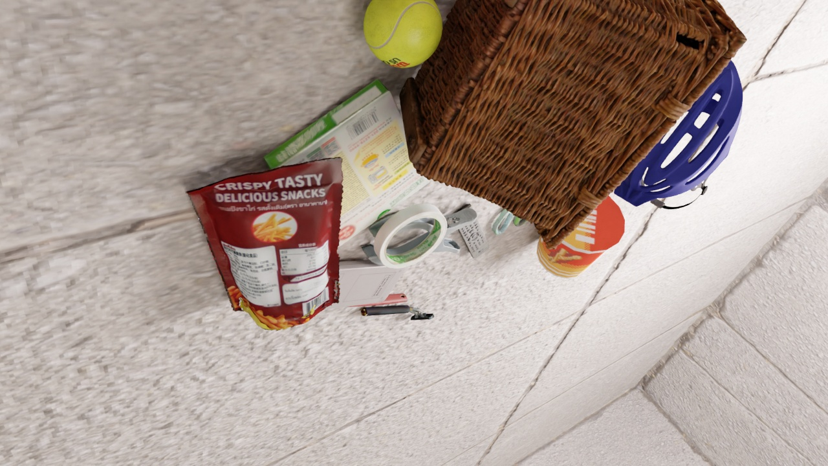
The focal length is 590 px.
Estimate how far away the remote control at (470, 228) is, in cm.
87.3
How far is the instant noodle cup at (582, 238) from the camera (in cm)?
98.7
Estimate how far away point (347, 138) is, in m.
0.603
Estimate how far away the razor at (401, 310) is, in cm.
90.7
